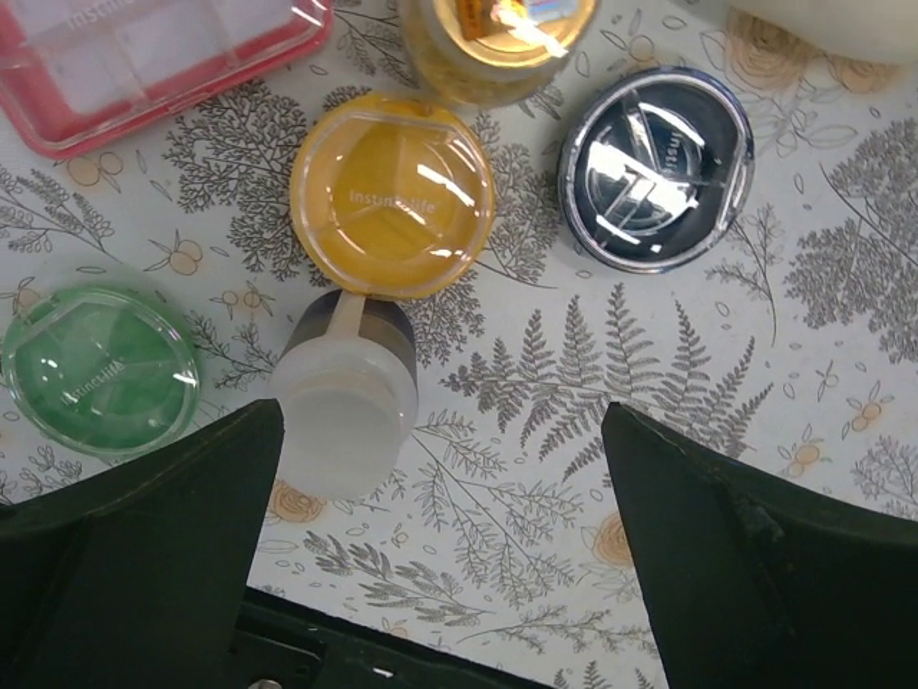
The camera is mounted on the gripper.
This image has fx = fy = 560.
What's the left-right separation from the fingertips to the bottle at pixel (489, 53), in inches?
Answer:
0.4 inches to the right
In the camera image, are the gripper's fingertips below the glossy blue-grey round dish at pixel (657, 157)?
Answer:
yes
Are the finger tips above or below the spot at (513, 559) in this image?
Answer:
above
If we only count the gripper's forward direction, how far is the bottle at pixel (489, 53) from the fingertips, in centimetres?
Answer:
~4.7 centimetres
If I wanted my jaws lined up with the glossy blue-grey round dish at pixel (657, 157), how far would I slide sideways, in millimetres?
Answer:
80 millimetres to the right
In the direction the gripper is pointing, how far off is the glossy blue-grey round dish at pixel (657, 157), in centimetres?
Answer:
~11.1 centimetres
